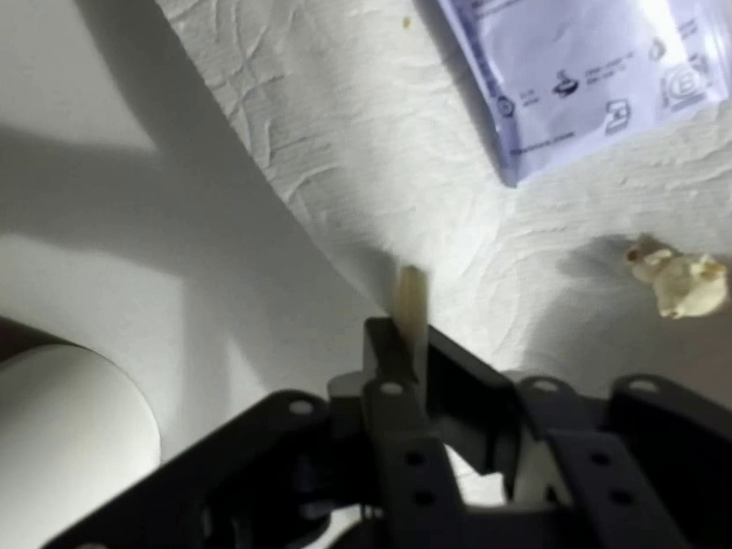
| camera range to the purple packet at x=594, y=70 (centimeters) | 18.1 |
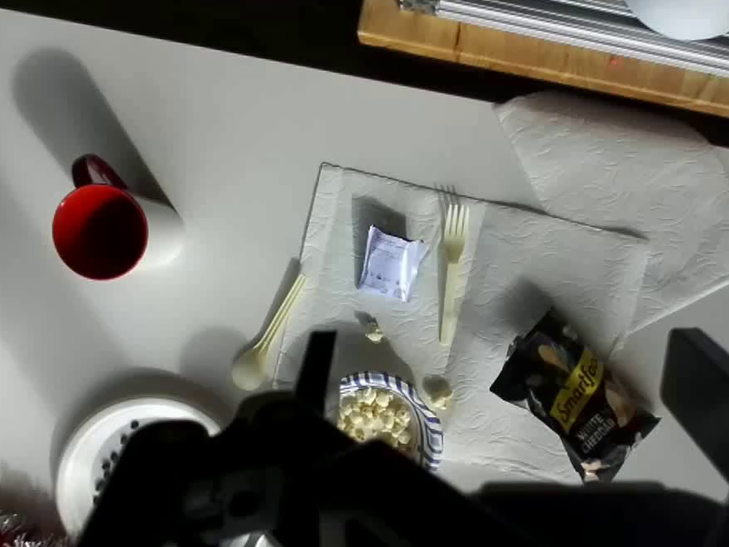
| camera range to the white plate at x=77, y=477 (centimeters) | 67.9 |
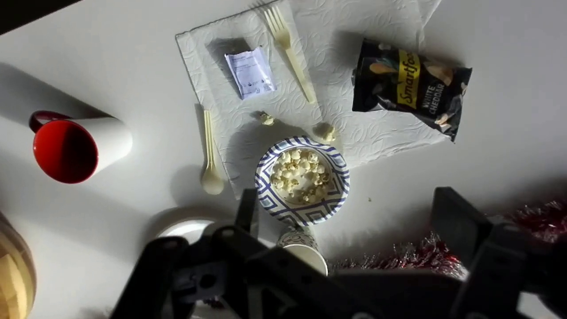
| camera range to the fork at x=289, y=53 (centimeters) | 50.5 |
